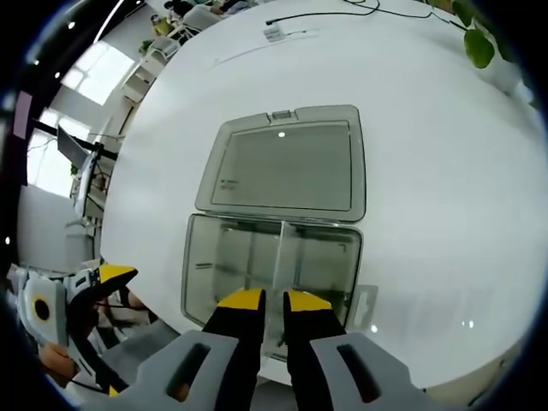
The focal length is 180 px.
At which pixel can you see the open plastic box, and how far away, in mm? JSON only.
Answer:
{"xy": [189, 274], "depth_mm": 169}

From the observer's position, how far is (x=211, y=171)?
0.643 ft

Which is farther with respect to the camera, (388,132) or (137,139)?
(137,139)

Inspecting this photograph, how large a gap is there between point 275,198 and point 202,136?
19.6 cm

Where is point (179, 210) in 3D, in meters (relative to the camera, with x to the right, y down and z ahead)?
(-0.148, 0.002, 0.254)

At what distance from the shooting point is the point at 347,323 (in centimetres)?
10.1

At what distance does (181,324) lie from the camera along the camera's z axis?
0.21 m

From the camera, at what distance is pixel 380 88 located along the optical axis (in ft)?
0.55

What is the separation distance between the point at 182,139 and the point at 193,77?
0.788 ft

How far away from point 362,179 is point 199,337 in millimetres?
144

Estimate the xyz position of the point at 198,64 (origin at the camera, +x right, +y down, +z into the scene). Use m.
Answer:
(-0.233, -0.440, 0.383)

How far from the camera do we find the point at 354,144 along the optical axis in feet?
0.46

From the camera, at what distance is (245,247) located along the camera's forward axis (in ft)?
0.64

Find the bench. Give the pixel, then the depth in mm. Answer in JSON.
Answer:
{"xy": [427, 171], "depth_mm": 133}

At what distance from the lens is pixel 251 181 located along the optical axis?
0.18 meters

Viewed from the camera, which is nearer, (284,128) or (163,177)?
(284,128)

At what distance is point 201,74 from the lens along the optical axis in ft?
1.14

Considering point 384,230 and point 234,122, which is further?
point 234,122

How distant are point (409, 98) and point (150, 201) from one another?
1.516ft
